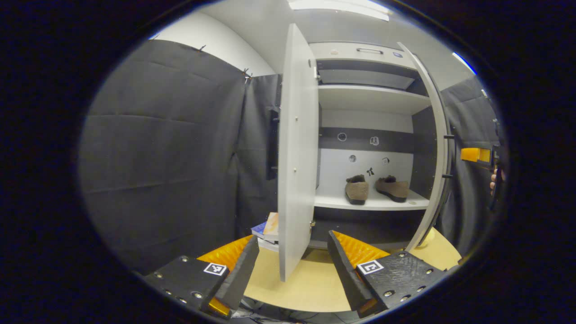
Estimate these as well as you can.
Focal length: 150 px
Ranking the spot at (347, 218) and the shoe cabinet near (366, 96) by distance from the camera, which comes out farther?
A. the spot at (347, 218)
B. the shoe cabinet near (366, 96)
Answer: A. the spot at (347, 218)
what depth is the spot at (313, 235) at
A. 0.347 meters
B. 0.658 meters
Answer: B. 0.658 meters
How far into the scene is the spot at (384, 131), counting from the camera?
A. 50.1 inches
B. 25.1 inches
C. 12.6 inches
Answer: B. 25.1 inches
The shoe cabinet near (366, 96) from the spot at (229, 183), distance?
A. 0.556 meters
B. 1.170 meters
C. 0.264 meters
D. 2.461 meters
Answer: B. 1.170 meters
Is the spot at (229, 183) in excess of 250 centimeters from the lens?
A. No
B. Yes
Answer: A. No
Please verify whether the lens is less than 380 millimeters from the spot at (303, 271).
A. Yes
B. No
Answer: B. No
